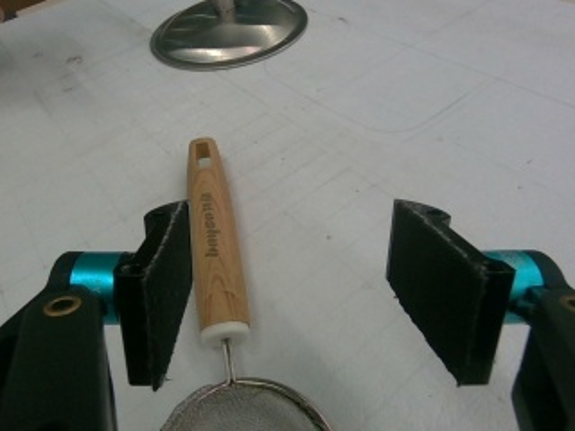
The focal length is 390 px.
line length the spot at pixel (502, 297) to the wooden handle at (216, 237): 12.6 centimetres.
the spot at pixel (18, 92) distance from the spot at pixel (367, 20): 31.5 centimetres.
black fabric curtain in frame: NO.
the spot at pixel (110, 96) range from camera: 30.5 centimetres.
